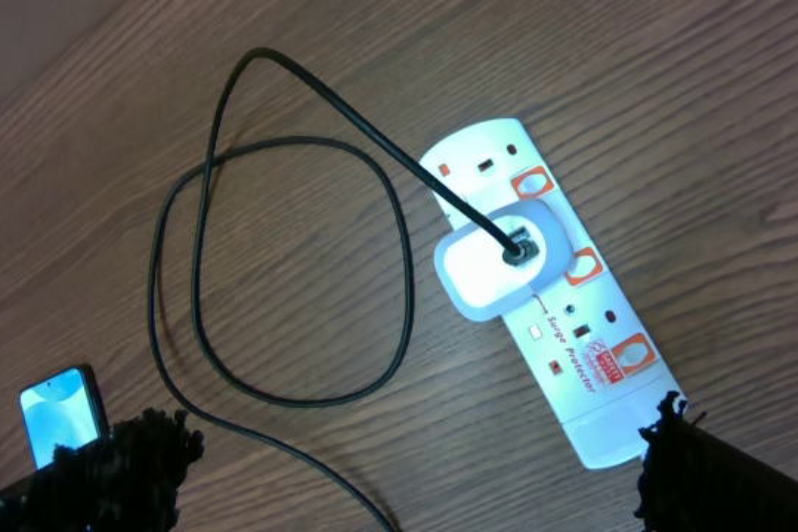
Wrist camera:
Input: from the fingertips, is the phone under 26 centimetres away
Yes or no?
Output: No.
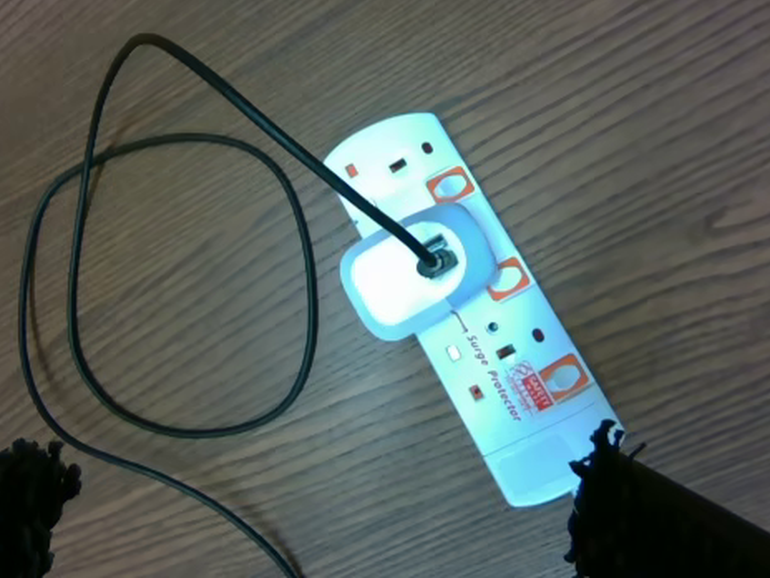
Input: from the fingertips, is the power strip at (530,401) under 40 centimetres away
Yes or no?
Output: Yes.
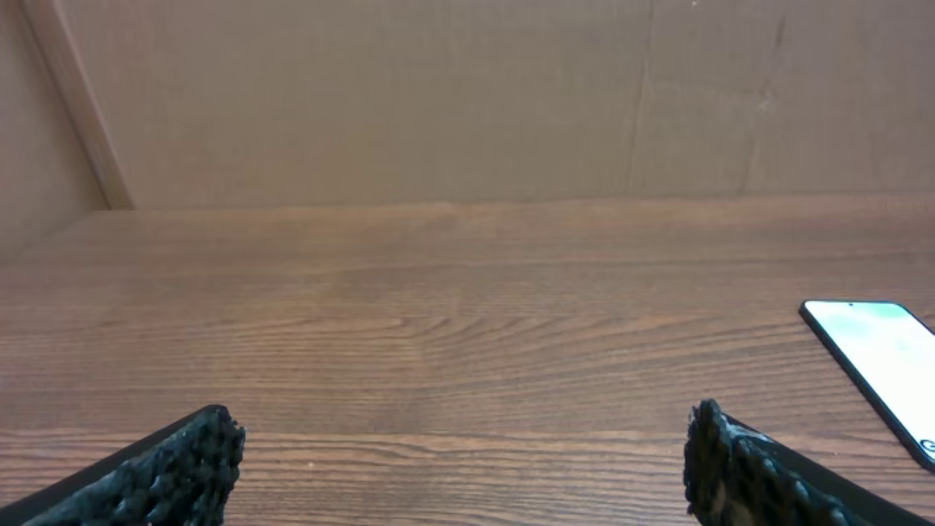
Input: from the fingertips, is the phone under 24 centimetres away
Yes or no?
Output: No.
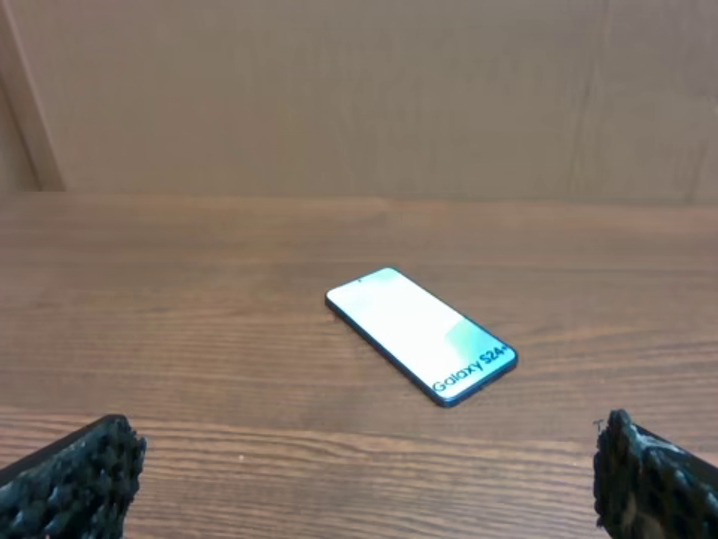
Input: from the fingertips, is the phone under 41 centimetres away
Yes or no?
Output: Yes.
